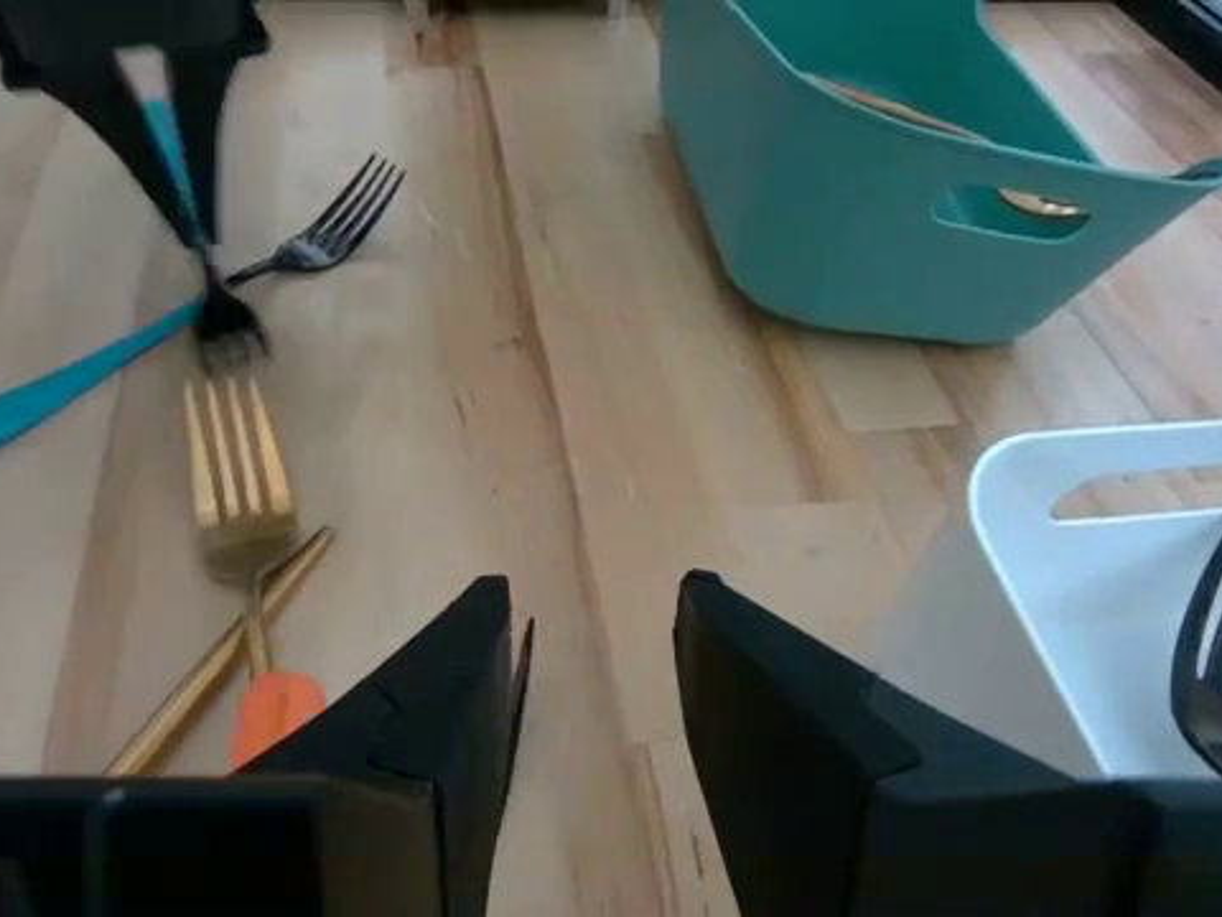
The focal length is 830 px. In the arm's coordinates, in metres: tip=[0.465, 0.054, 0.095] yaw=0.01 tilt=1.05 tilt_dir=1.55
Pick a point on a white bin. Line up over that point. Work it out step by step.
White bin: at (1006, 645)
Spot straight below the gripper: (541, 832)
Offset right in the image ≈ 0.077 m
Offset up in the image ≈ 0.013 m
Image right, in the arm's axes = (cos(yaw), sin(yaw)) = (cos(0.01), sin(0.01)) = (1.000, 0.010)
Image up, in the arm's axes = (-sin(yaw), cos(yaw)) = (-0.010, 1.000)
Move = offset right × image right + offset up × image up = 0.077 × (1.000, 0.010) + 0.013 × (-0.010, 1.000) = (0.077, 0.014) m
Target = tip + move = (0.465, 0.054) + (0.077, 0.014) = (0.542, 0.068) m
Distance to move = √(0.077² + 0.014²) = 0.078 m
Lined up to begin with (within 0.02 m)? 0.078 ≥ 0.02, so no
